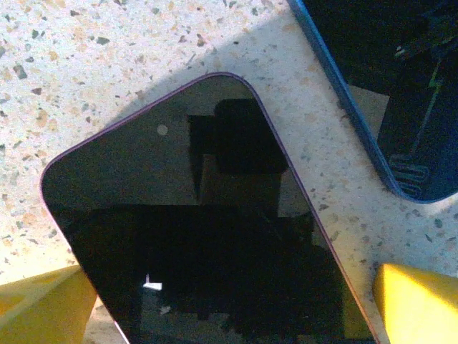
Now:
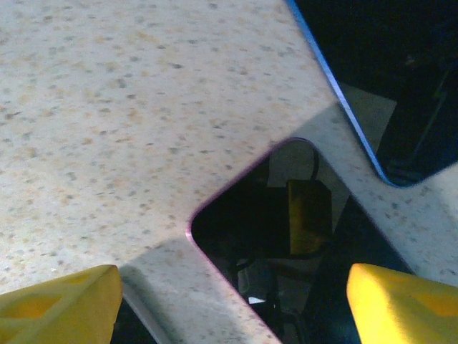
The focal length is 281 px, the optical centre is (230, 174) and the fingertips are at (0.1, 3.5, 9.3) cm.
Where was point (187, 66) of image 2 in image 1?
[119, 38]
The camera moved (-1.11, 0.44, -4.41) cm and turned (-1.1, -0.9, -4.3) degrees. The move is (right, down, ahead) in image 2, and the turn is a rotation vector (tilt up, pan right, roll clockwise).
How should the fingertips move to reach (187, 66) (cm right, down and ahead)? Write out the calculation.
Same point in image 1: (119, 38)
Lens distortion: small
Corrected for the turn = (119, 38) rotated by (1.1, 0.9, 4.3) degrees = (134, 24)
Parallax in x = 134 - 187 = -53 px
Pixels from centre = 134 - 230 = -96 px
Depth = (focal length * move right - pixels from centre * move ahead) / parallax = (281 * (-1.11) - (-96) * (-4.41)) / (-53) = (-311.91 - 423.36) / (-53) = -735.27 / (-53) = 13.9 cm
Right of the camera = (x - centre x) * depth / focal length = (187 - 230) * 13.9 / 281 = -2.1 cm
Down from the camera = (y - centre y) * depth / focal length = (66 - 174) * 13.9 / 281 = -5.3 cm
From the fingertips = (right, down, depth) - fingertips = (-2.1, -5.3, 13.9) - (0.1, 3.5, 9.3) = (-2.2, -8.8, 4.6) cm
Between the fingers? no
